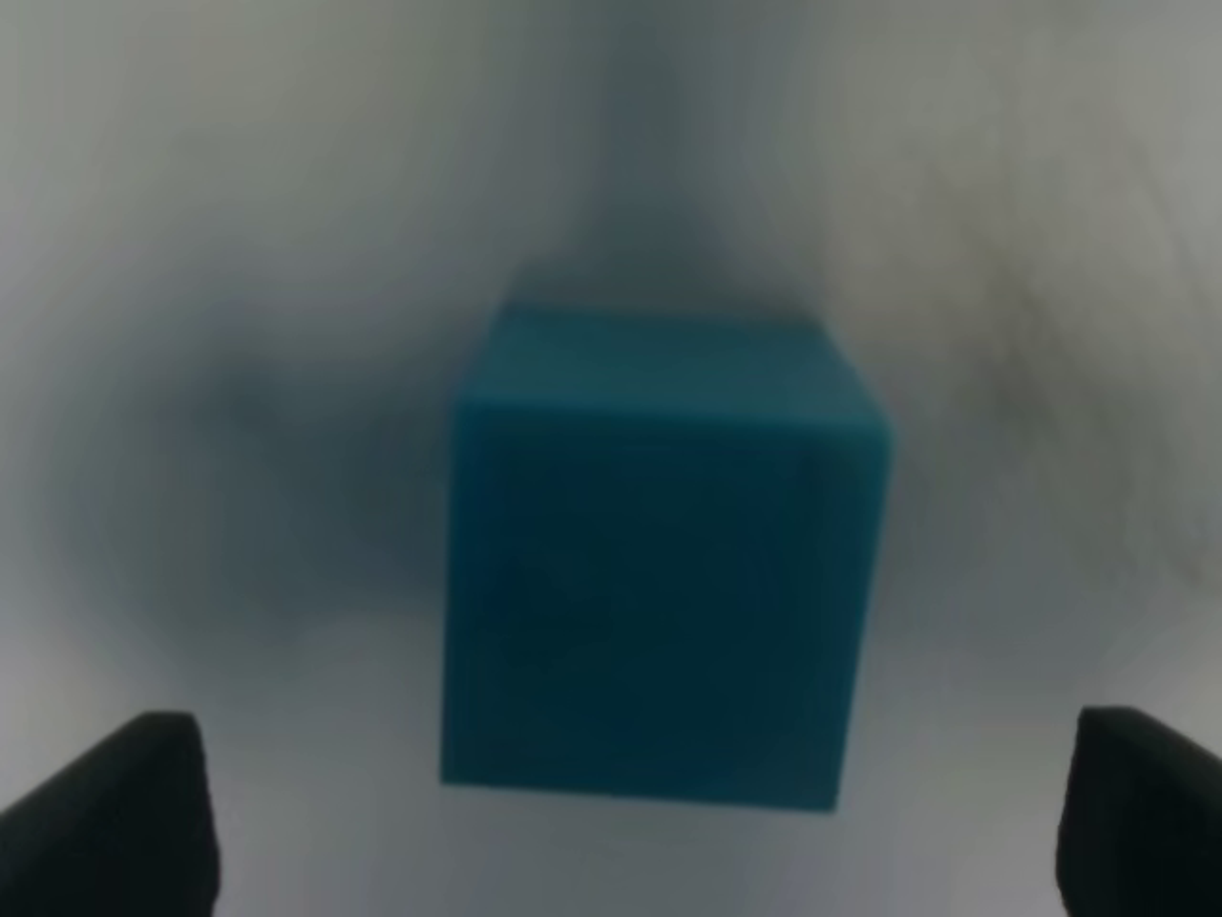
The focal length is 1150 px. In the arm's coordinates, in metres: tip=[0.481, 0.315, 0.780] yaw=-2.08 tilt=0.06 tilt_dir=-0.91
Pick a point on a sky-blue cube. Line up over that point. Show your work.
Sky-blue cube: pixel (659, 553)
Spot straight below the gripper: (653, 748)
Offset right in the image ~ 0.000 m
Offset up in the image ~ 0.025 m
Image right, in the arm's axes = (cos(yaw), sin(yaw)) = (cos(-2.08), sin(-2.08)) = (-0.487, -0.873)
Image up, in the arm's axes = (-sin(yaw), cos(yaw)) = (0.873, -0.487)
Move = offset right * image right + offset up * image up = 0.000 * (-0.487, -0.873) + 0.025 * (0.873, -0.487) = (0.022, -0.012) m
Target = tip + move = (0.481, 0.315) + (0.022, -0.012) = (0.503, 0.303) m
Length of the move = sqrt(0.022**2 + (-0.012)**2) = 0.025 m
Lined up already (within 0.02 m)? 0.025 >= 0.02, so no
